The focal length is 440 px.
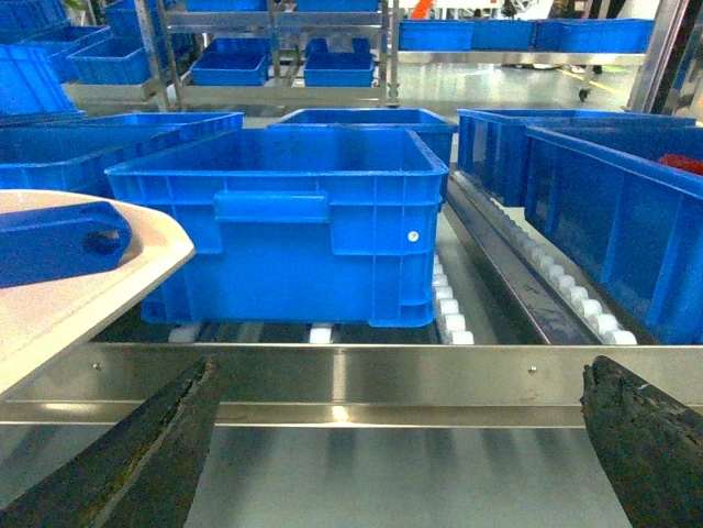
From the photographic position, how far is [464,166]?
1127mm

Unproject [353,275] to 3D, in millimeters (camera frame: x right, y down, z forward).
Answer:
(-8, 2, 434)

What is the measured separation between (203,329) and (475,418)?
0.300 metres

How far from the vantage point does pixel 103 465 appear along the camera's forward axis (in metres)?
0.067

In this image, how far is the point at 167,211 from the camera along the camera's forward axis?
0.405 meters

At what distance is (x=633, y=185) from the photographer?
1.615 feet

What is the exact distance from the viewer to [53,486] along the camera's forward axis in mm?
63

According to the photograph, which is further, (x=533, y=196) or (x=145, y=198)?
(x=533, y=196)

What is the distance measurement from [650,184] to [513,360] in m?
0.242

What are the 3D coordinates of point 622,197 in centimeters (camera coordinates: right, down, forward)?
(30.4, -8.8, 51.0)

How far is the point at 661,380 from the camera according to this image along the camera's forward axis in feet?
1.357

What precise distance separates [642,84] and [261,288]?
1.158m

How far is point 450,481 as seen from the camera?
72.6cm

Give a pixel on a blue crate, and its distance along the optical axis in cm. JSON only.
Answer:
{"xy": [285, 219], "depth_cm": 39.2}

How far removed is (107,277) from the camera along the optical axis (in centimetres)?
30.7

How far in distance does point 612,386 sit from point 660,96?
4.038 ft

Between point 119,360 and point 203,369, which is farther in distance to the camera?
point 119,360

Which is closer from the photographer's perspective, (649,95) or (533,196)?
(533,196)
